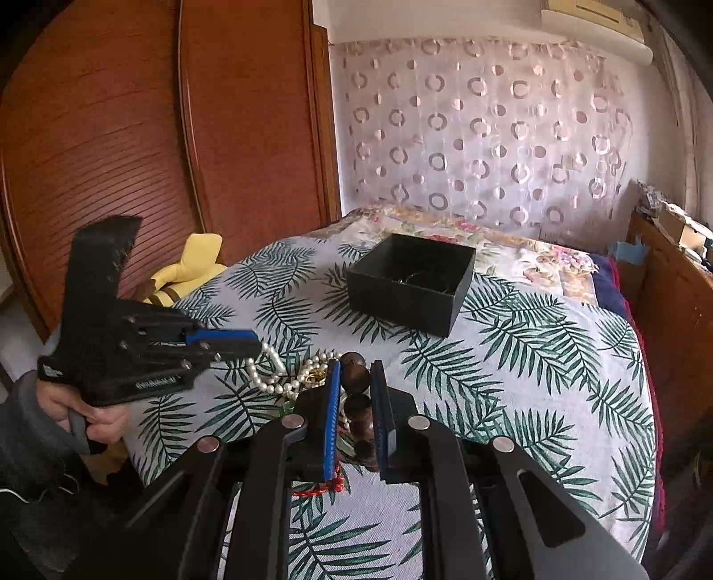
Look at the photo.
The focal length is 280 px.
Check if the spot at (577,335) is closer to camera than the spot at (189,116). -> yes
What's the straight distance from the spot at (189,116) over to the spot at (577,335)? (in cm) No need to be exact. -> 115 cm
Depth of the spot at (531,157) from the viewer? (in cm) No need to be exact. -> 142 cm
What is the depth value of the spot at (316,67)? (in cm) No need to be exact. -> 102 cm
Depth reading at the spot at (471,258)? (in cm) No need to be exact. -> 33 cm
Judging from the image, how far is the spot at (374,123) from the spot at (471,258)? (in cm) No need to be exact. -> 207 cm
